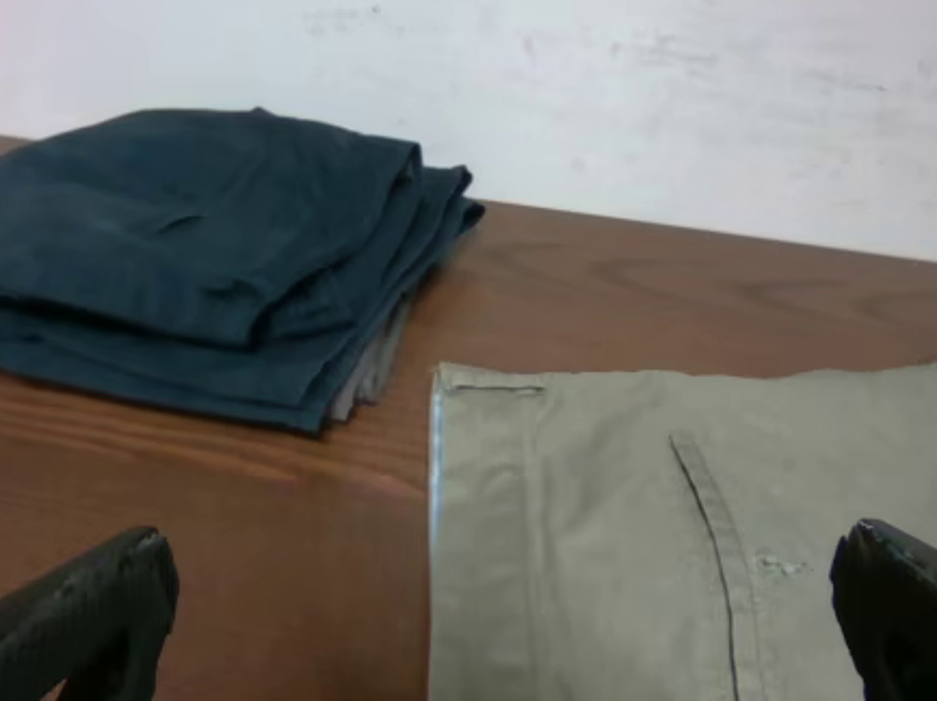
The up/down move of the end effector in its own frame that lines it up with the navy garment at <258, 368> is 10 cm down.
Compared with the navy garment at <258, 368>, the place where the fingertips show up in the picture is lower.
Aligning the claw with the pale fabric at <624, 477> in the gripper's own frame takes 5 cm right and 14 cm down.
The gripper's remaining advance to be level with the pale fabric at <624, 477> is 18 cm.
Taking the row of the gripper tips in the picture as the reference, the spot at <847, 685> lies below it.
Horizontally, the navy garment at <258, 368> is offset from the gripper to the left.
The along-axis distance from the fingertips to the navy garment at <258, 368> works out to 22 cm.
